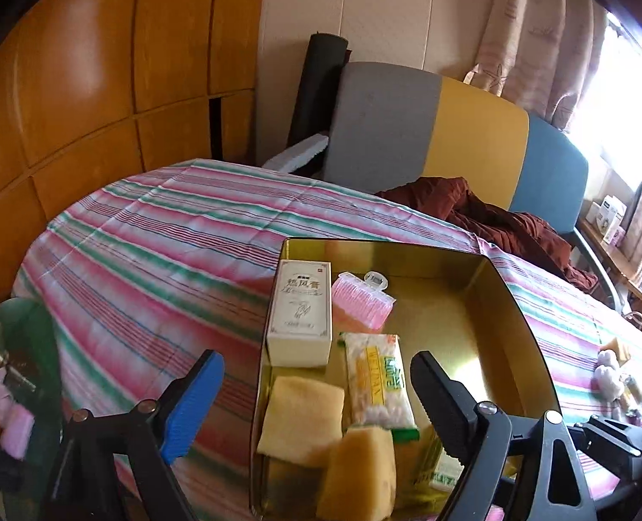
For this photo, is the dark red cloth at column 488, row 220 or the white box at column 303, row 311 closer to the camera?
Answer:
white box
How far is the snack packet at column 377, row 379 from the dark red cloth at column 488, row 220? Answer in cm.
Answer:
54.5
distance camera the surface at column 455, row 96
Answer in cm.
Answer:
73.0
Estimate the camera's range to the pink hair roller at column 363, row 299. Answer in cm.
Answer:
26.1
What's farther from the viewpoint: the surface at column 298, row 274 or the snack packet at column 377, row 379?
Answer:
surface at column 298, row 274
